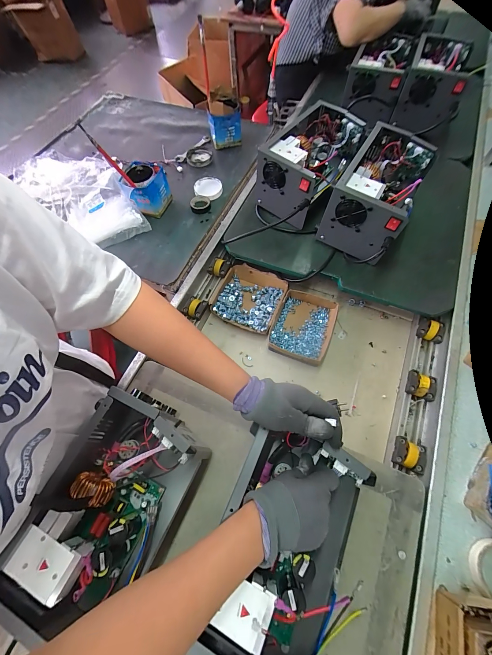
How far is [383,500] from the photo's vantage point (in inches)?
18.47

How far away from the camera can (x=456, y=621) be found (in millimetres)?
360

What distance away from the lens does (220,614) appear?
308 millimetres

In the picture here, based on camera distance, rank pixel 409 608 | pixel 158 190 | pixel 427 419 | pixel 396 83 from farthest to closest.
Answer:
pixel 396 83, pixel 158 190, pixel 427 419, pixel 409 608

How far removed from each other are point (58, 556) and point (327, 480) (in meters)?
0.354

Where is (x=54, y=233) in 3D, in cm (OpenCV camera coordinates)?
(-18.6, -9.2, 25.9)

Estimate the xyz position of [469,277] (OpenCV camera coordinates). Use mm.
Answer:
(552, -123, 659)

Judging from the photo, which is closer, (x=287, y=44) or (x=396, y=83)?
(x=396, y=83)

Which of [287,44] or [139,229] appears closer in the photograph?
[139,229]

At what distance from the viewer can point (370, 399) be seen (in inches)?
24.18

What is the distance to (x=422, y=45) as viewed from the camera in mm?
880

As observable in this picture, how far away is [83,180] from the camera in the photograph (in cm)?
77.8

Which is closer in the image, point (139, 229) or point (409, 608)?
point (409, 608)

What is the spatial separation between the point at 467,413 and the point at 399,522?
0.247 m

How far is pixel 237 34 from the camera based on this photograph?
1.496 meters

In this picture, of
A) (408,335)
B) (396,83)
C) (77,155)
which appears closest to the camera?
(408,335)

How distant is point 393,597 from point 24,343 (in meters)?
0.611

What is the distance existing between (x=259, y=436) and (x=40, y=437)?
0.853ft

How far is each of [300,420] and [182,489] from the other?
0.256 m

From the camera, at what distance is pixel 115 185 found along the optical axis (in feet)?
2.484

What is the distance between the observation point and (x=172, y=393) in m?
0.567

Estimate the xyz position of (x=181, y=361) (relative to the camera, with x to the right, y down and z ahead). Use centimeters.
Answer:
(-8.5, 4.5, 35.4)

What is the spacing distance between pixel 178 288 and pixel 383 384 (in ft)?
1.800
